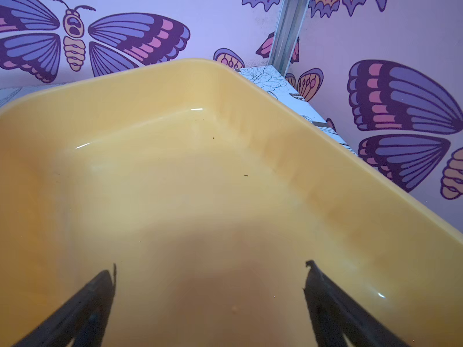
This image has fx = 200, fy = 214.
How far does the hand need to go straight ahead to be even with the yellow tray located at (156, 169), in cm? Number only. 13.6
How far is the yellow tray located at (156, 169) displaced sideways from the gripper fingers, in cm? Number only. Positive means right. -6.0
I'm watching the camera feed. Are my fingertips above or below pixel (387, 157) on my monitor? below
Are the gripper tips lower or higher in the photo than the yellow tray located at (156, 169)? lower
